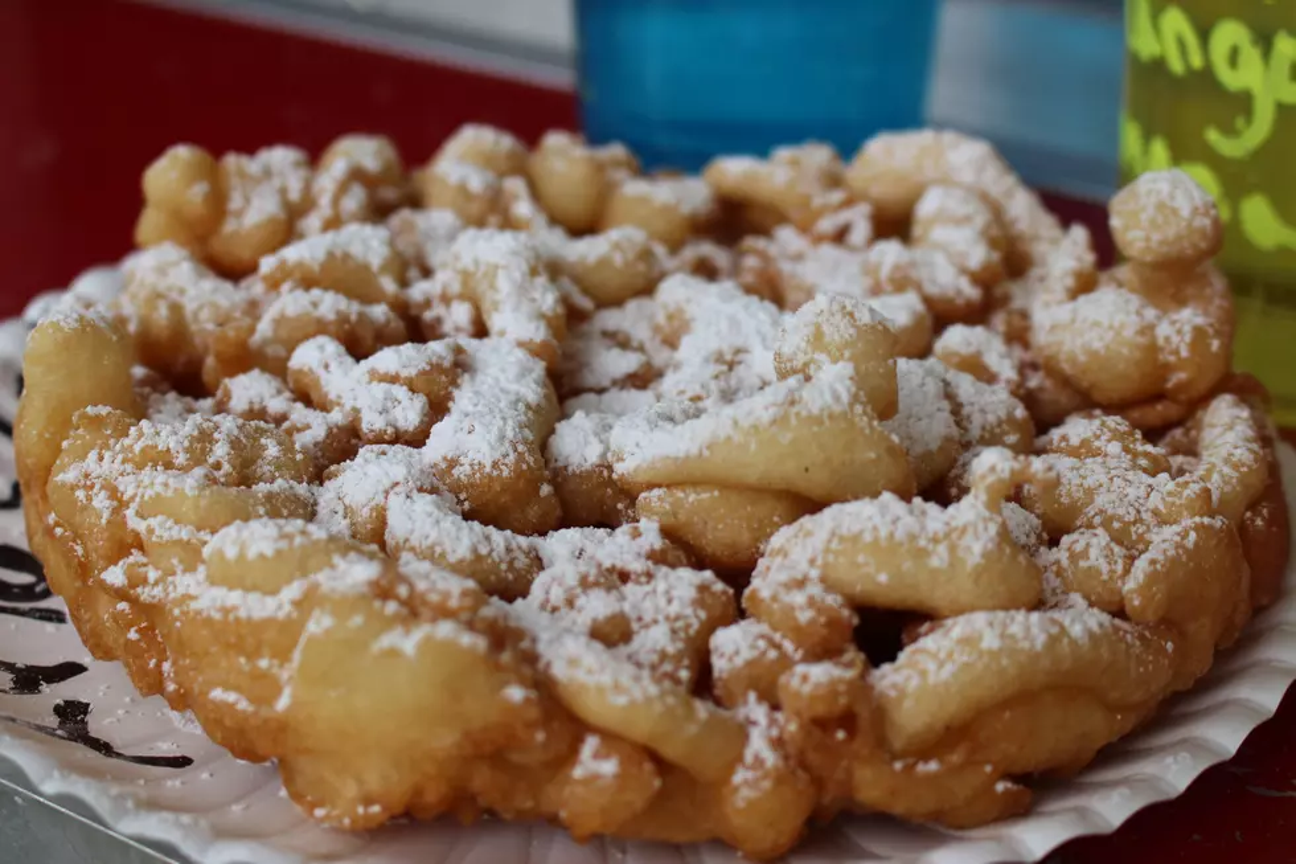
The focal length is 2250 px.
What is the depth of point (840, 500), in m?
0.319
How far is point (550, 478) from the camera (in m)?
0.341
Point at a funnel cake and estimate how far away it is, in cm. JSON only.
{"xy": [653, 478], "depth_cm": 32.4}
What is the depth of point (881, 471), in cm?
31.7
